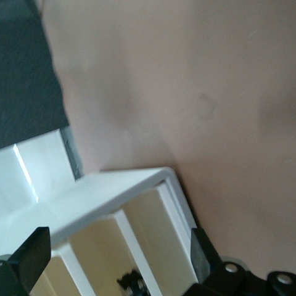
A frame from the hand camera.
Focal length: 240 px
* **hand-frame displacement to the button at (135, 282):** right by 1.0 centimeters / down by 12.4 centimeters / forward by 13.8 centimeters
